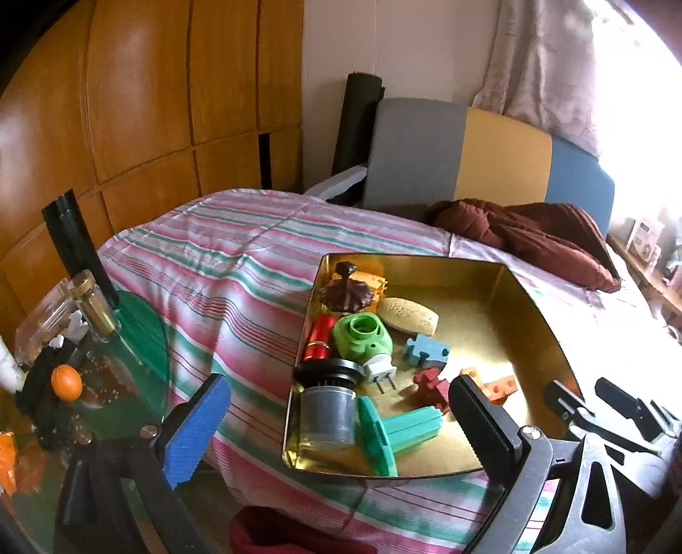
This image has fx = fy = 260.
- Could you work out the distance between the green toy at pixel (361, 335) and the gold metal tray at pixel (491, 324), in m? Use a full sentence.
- From the green toy at pixel (361, 335) to the gold metal tray at pixel (491, 324) it is 0.203 metres.
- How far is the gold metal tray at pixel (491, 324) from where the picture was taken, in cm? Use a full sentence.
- The camera is separated from the gold metal tray at pixel (491, 324) by 31.7 centimetres.
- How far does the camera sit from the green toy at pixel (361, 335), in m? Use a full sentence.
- From where the picture was taken, the green toy at pixel (361, 335) is about 0.245 metres away.
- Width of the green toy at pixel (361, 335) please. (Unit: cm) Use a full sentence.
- A gripper closing on the green toy at pixel (361, 335) needs an opening of about 5.2 centimetres.
